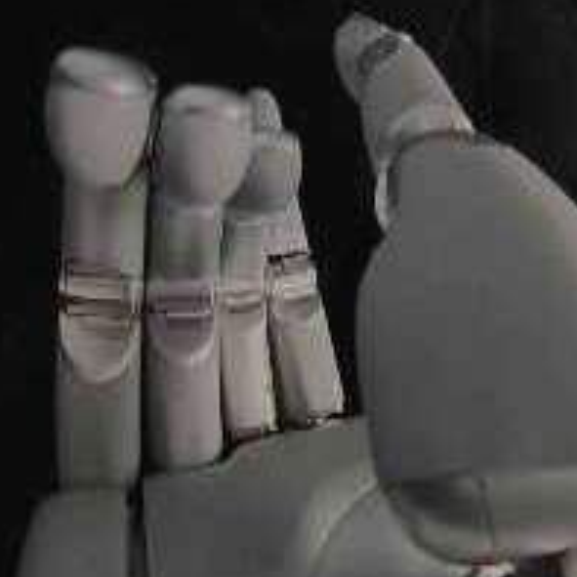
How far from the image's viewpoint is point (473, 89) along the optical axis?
67.9 cm

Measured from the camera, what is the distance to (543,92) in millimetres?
718

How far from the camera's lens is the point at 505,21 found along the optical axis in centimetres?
67.7

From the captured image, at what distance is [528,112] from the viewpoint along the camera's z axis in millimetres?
715

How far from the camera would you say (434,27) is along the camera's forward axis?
25.32 inches
